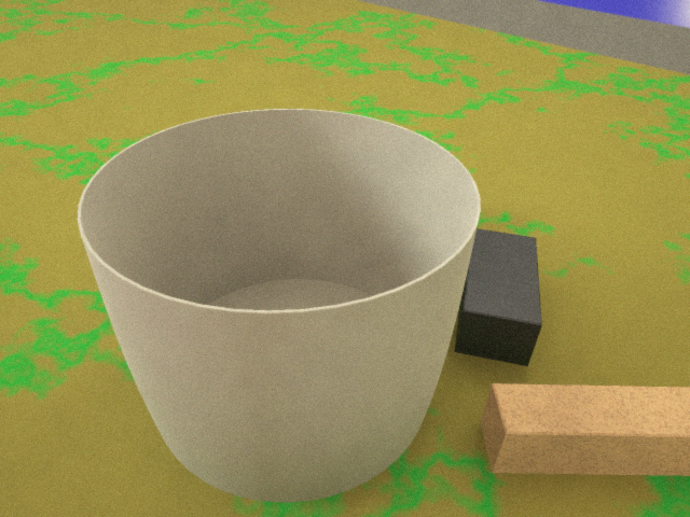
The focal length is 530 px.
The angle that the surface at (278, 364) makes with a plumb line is 1 degree.
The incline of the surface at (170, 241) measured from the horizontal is 88 degrees.
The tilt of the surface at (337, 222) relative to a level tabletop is 87 degrees.
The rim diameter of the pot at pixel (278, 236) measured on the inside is 156 mm.
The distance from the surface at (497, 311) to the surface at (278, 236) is 136 mm.
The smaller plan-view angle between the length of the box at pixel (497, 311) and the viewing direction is 13 degrees.
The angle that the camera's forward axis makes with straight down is 53 degrees.
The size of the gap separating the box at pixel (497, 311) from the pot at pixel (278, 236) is 15 mm.
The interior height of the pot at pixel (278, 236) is 112 mm.
